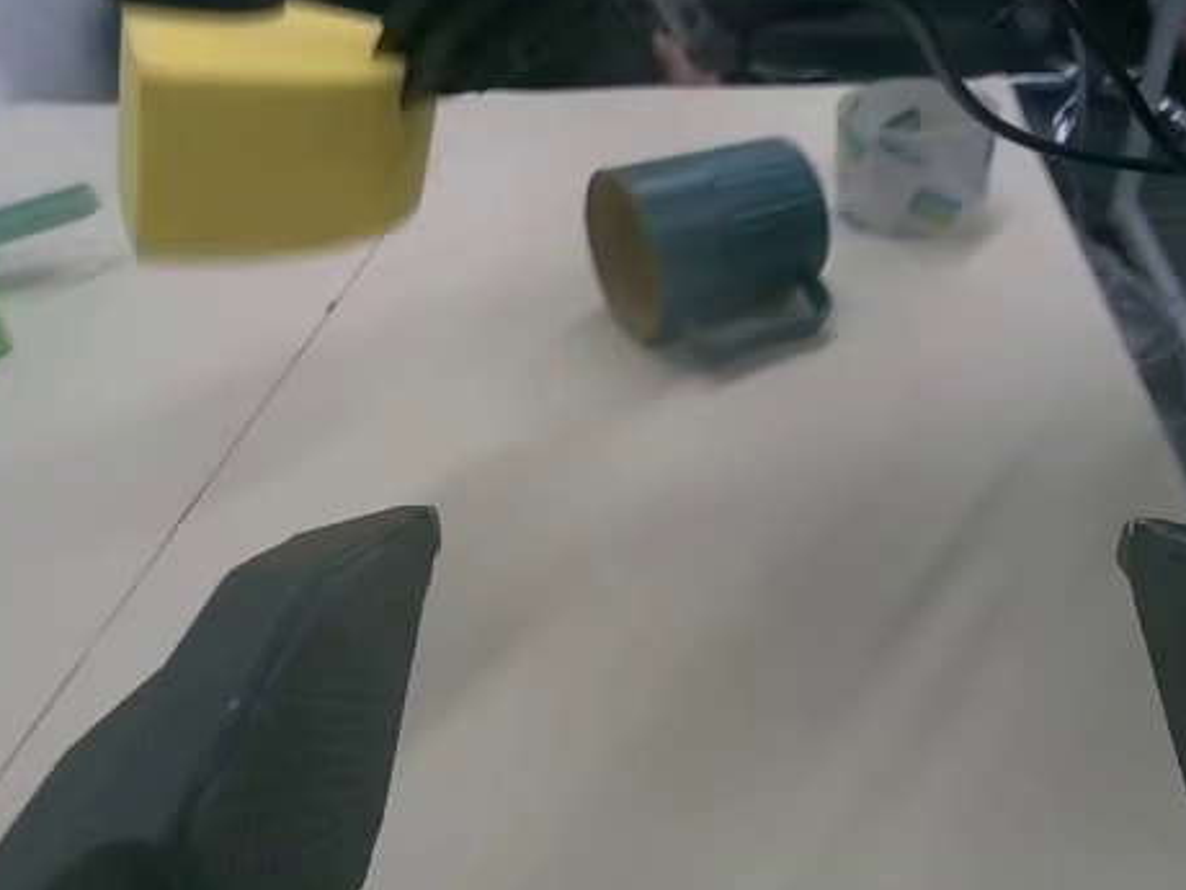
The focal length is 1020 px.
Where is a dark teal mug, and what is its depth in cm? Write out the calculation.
Location: (705, 238)
Edges: (602, 278), (829, 234)
Apparent size = sqrt((829 - 602)^2 + (278 - 234)^2) = 231 px
True size: about 11.0 cm
Distance from the camera = focal length * true size / apparent size = 1020 * 11.0 / 231 = 48.6 cm
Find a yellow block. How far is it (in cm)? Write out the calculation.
Location: (235, 132)
Edges: (119, 133), (431, 123)
Apparent size = sqrt((431 - 119)^2 + (133 - 123)^2) = 312 px
True size: about 8.2 cm
Distance from the camera = focal length * true size / apparent size = 1020 * 8.2 / 312 = 26.8 cm
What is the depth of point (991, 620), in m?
0.347
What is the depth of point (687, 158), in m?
0.460
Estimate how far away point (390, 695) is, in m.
0.085
